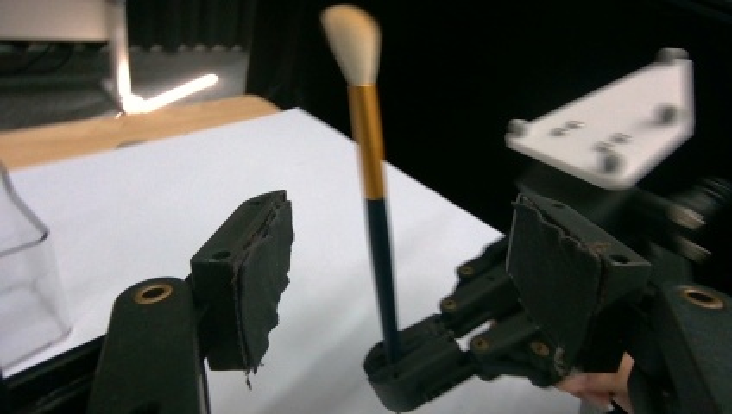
The point at column 94, row 106 has a depth from the camera of 1.480 meters.
The point at column 429, row 302 has a depth from the camera of 0.357 meters.
The point at column 480, row 166 has a depth from the camera of 1.108 meters.
The point at column 340, row 223 has a depth from the camera of 0.410 meters.
The point at column 658, row 133 has a depth from the camera of 0.127 meters.
The point at column 561, row 150 has a depth from the camera of 0.137 meters.
Measured in 3D, the distance from the point at column 429, row 302 to the point at column 480, row 166 is 0.828 meters.
